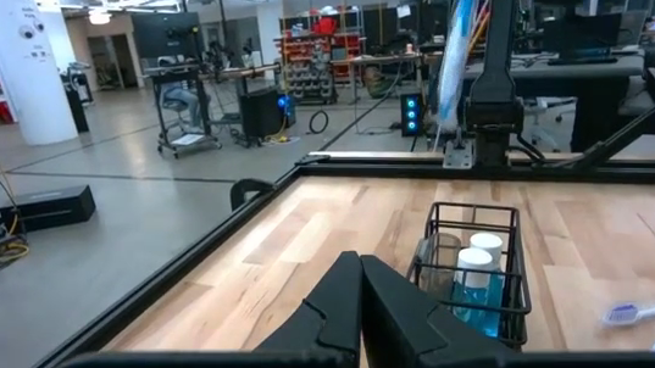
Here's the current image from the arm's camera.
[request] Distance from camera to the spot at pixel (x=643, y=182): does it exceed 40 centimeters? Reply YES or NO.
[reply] YES
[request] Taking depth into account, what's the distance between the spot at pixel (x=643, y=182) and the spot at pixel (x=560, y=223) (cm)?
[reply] 24.1 centimeters
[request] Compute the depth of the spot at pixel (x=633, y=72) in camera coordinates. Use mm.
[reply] 984 millimeters
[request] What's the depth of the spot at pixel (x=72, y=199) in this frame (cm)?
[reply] 288.0 centimeters
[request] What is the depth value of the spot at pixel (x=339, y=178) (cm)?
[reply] 83.8 centimeters
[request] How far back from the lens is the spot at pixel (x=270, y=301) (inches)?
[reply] 17.3 inches
